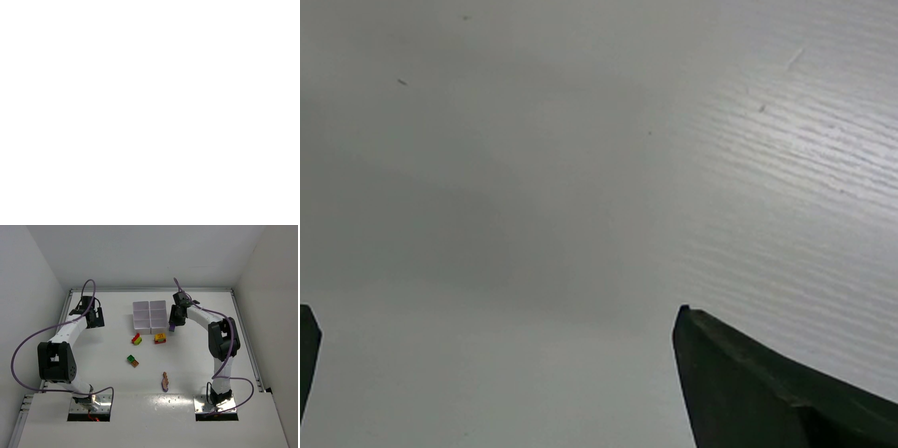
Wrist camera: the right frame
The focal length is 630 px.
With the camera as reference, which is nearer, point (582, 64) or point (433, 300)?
point (582, 64)

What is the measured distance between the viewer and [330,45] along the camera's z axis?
24.6cm

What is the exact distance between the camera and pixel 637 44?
242 mm

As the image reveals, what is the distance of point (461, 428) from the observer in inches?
11.03

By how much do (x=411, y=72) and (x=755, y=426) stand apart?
0.658ft

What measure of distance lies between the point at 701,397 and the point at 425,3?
18.8cm

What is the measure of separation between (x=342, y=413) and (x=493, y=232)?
119 millimetres

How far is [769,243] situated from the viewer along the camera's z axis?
0.838 ft

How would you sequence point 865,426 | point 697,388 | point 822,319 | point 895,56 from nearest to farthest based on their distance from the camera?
point 865,426, point 697,388, point 895,56, point 822,319

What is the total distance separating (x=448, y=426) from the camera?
0.919 feet

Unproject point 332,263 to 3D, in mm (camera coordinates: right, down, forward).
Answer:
(-119, 18, 266)

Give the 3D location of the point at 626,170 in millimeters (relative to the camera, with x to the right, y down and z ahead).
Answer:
(10, -21, 252)

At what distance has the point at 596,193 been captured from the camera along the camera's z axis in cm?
25.4

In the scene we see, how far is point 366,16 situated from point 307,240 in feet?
0.328

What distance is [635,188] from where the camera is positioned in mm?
253

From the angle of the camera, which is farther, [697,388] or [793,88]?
[793,88]

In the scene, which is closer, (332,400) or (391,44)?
(391,44)

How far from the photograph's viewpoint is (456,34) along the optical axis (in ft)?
0.798

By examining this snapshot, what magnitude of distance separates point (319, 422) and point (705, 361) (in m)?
0.231

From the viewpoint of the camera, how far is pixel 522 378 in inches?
10.75

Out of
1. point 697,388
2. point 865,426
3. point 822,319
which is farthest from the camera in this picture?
point 822,319

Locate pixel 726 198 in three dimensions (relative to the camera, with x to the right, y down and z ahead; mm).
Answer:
(49, -10, 252)

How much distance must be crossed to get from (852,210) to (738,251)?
0.045 m
